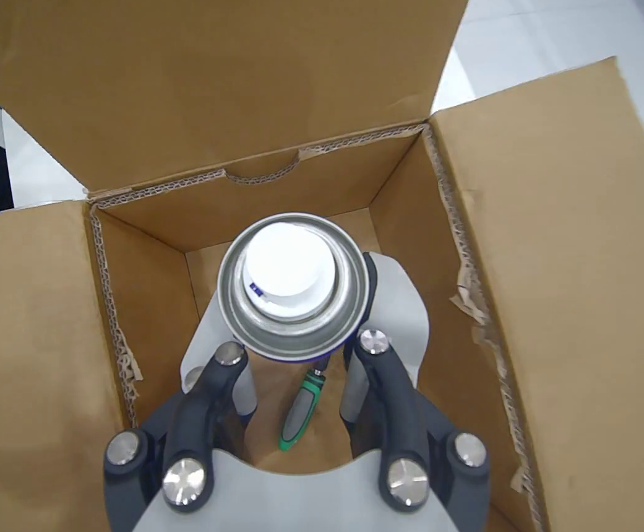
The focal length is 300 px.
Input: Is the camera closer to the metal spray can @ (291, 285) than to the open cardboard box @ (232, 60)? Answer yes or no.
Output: Yes.
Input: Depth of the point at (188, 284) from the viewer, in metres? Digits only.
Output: 0.313
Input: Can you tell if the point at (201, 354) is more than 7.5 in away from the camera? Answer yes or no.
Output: No.
